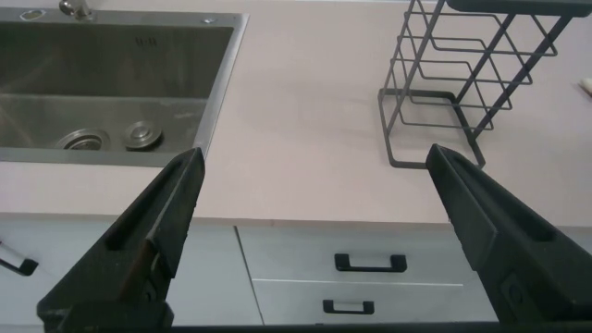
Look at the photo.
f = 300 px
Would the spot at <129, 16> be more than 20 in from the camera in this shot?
Yes

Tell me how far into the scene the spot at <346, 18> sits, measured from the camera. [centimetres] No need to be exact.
About 71 cm.

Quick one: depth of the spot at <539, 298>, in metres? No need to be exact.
Approximately 0.07 m.

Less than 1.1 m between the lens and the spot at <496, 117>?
Yes

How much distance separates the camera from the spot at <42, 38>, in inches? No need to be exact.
Its depth is about 26 in.

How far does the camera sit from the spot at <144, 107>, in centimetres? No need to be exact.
Depth: 75 cm.

